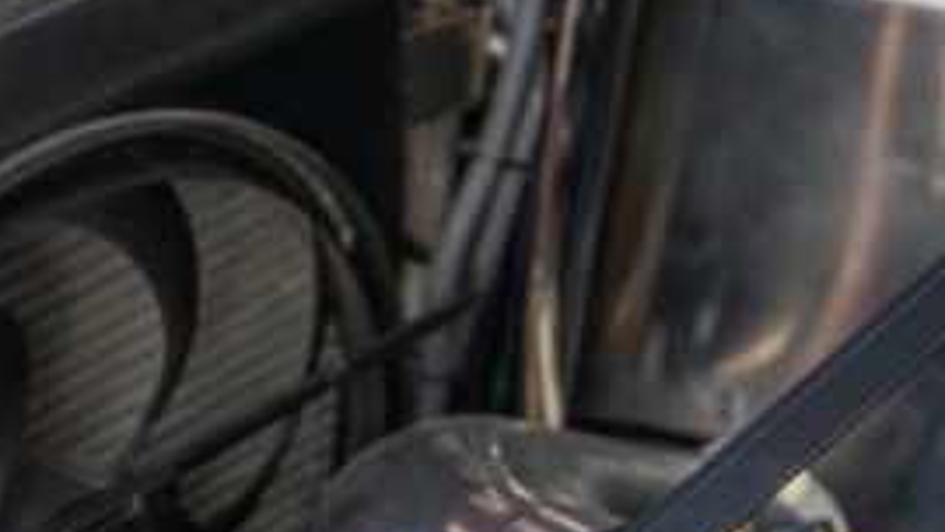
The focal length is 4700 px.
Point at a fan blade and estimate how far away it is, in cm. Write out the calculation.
Pixel: (159, 271)
Edges: (138, 187), (148, 432)
Span in pixels = √((148 - 138)² + (432 - 187)²) = 245 px
True span ≈ 9.0 cm
Distance = focal length · true span / span in pixels = 4700 · 9.0 / 245 = 172.7 cm
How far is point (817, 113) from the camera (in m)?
1.854
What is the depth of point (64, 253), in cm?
172.6
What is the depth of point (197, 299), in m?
1.770
